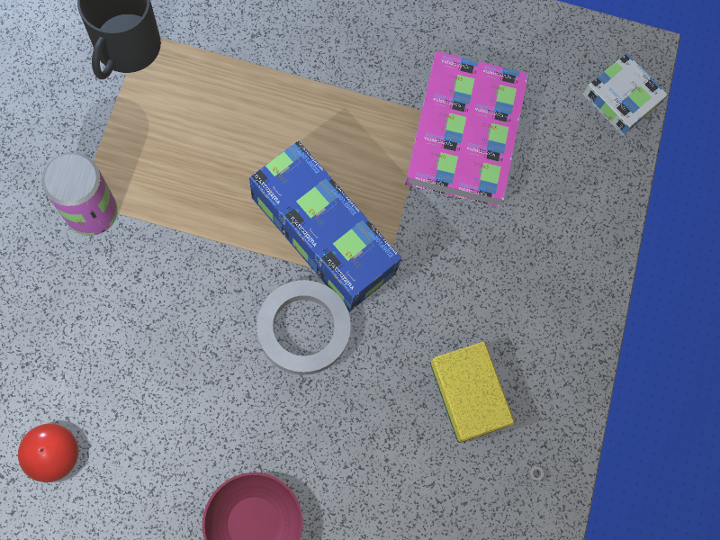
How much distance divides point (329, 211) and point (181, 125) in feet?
0.828

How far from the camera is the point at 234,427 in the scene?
1.152 metres

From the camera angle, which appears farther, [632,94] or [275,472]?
[632,94]

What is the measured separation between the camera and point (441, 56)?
127.3cm

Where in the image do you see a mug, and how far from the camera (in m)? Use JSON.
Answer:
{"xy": [121, 44], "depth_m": 1.192}

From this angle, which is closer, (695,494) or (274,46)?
(274,46)

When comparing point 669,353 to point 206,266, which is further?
point 669,353

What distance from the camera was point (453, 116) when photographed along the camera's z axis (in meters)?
1.250

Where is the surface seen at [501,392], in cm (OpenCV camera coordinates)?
(17.2, 14.9, 115.3)

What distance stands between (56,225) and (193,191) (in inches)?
7.01

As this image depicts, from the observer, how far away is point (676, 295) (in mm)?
2005

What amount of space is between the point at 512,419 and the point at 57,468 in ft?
1.750

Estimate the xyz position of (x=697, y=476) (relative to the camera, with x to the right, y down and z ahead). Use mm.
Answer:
(677, 415, 1906)

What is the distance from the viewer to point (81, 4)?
118.2 cm

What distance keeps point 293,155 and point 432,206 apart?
7.94 inches

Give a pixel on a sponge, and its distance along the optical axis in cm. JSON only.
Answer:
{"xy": [472, 391], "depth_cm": 115.1}

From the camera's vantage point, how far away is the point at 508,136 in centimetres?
124.8

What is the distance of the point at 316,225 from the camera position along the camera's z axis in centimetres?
114.5

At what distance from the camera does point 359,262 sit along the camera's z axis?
113.6 centimetres
